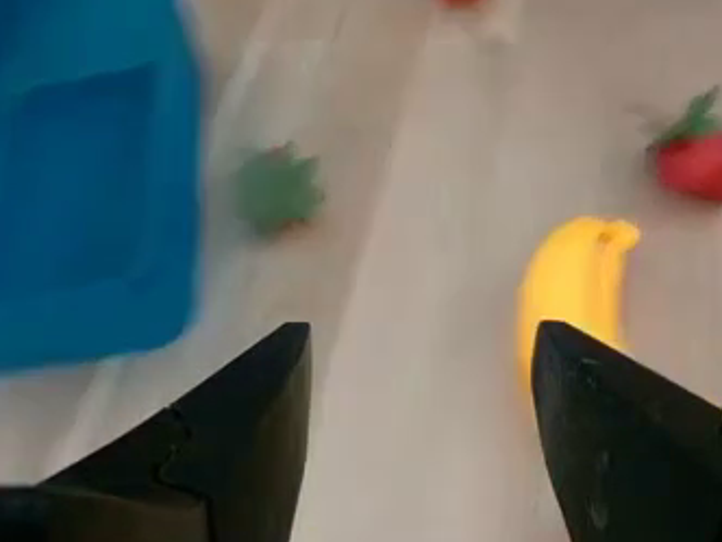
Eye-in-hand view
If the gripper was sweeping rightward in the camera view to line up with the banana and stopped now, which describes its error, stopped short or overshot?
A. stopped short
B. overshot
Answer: A
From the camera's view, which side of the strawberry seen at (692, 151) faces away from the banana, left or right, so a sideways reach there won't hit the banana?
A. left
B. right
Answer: B
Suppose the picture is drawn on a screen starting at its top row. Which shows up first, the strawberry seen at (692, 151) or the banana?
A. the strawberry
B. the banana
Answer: A
